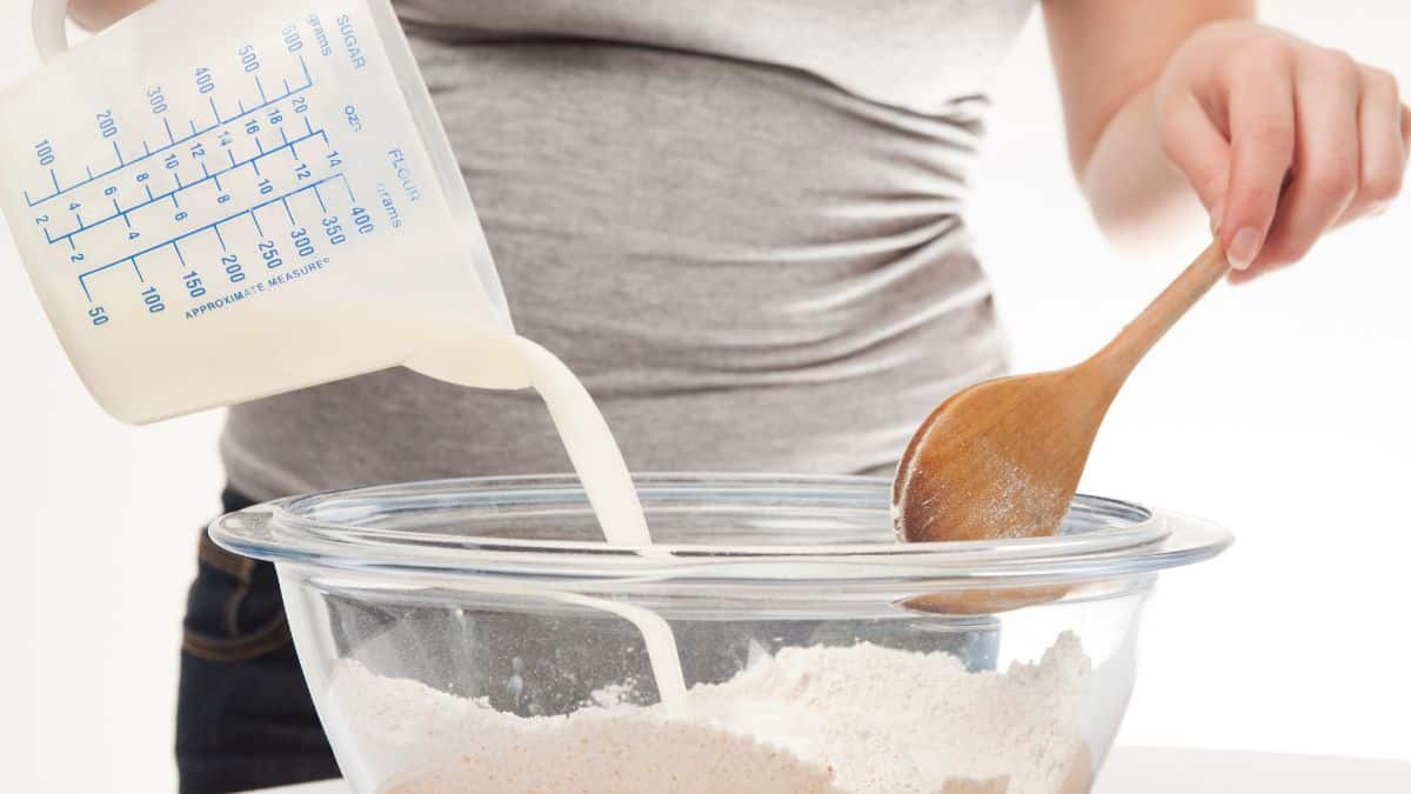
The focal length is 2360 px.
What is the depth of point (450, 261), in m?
0.631
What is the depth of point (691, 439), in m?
0.987
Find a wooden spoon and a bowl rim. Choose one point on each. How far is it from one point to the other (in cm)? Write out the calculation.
Wooden spoon: pixel (1028, 435), depth ≈ 72.9 cm
Bowl rim: pixel (704, 564), depth ≈ 58.6 cm
Offset in the image plane ≈ 10.4 cm
Depth offset = 72.9 − 58.6 = 14.3 cm
Total distance = √(offset in the image plane² + depth offset²) = √(10.4² + 14.3²) = 17.7 cm
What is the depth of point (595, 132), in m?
0.973
